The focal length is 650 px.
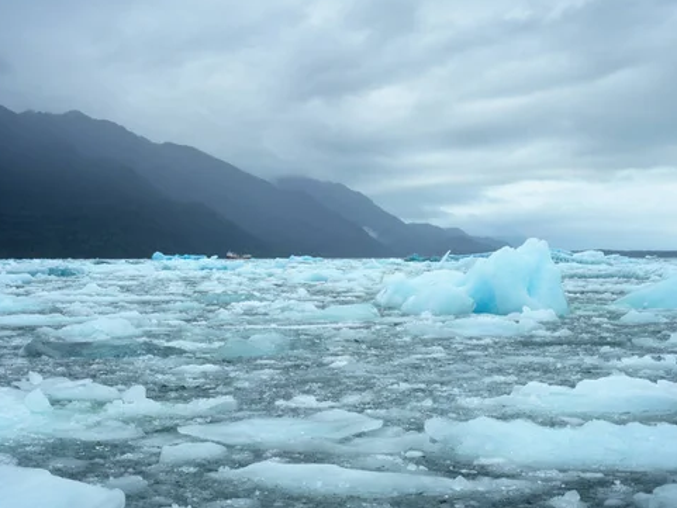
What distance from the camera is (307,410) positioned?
4.35 meters

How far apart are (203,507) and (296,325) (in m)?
6.82

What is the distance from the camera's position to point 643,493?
9.26 feet

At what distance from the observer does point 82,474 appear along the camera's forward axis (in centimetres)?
308

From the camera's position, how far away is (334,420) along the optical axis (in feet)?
13.3

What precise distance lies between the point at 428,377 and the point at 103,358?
3308mm

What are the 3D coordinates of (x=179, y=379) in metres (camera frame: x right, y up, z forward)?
(-1.33, -1.05, 5.50)

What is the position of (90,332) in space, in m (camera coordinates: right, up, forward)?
(-3.08, -0.98, 8.17)

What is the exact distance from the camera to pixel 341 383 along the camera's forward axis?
17.4ft

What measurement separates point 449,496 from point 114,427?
216cm

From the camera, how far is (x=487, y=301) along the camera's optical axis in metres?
11.6

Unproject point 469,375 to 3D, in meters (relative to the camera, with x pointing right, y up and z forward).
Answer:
(1.14, -1.05, 5.67)

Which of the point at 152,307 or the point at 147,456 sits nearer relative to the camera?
the point at 147,456

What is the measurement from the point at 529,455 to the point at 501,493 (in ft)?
1.90

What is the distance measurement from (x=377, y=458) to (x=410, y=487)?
458 millimetres

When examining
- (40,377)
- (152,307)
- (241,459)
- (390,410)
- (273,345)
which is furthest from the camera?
(152,307)

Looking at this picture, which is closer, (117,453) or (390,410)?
(117,453)

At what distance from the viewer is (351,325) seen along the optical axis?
951cm

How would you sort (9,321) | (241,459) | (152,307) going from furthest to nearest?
(152,307) > (9,321) > (241,459)

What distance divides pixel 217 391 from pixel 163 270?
30.3 m

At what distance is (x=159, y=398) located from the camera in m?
4.75

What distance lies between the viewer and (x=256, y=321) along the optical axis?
994 centimetres

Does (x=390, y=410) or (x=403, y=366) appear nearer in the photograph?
(x=390, y=410)
